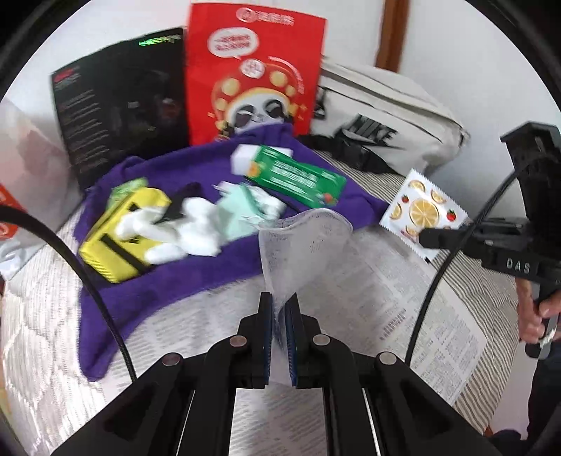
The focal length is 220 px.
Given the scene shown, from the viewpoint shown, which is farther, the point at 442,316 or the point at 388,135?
the point at 388,135

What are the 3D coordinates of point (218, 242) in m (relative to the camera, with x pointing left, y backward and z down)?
(0.049, -0.176, -0.001)

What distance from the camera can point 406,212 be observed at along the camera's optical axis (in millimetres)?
171

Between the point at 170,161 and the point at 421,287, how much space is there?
37.9 centimetres

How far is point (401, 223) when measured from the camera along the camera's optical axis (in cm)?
17.7

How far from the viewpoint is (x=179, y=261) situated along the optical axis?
0.546 ft

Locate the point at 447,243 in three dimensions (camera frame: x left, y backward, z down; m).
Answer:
(-0.143, -0.139, -0.001)

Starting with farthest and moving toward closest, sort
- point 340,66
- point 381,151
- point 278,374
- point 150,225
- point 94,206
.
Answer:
point 381,151 → point 340,66 → point 94,206 → point 150,225 → point 278,374

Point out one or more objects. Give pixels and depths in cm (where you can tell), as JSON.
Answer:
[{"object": "black box", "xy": [119, 101], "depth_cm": 18.9}, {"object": "yellow box", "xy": [112, 261], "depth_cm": 15.6}, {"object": "printed newspaper sheet", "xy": [403, 315], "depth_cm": 18.5}, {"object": "white mesh pouch", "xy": [301, 242]}, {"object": "purple towel", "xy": [147, 281], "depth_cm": 15.2}, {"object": "green packet", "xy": [298, 179], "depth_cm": 26.7}]

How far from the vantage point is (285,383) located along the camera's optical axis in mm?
142

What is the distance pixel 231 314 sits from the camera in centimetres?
17.8

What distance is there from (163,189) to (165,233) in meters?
0.133

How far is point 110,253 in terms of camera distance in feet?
0.518

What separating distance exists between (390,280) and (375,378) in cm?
17.5

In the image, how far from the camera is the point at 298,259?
14.3cm

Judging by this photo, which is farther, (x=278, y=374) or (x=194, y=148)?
(x=194, y=148)

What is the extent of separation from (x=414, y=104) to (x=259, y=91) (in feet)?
0.923

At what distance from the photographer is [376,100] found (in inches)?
11.98
